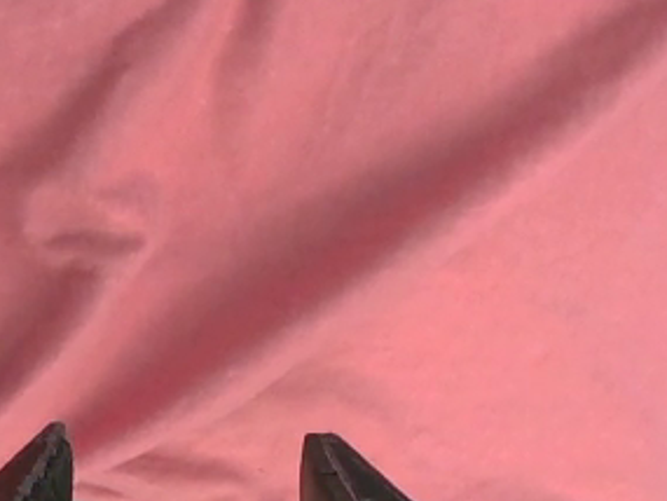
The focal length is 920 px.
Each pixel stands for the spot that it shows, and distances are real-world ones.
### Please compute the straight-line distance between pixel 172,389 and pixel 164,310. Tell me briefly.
The 3D distance between pixel 172,389 and pixel 164,310 comes to 1.0 inches.

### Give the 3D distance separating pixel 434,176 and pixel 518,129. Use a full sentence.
The actual distance between pixel 434,176 and pixel 518,129 is close to 1.2 inches.

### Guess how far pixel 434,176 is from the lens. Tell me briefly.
Measured from the camera, pixel 434,176 is 10.9 inches away.

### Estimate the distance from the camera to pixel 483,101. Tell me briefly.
Pixel 483,101 lies at roughly 11.4 inches from the camera.

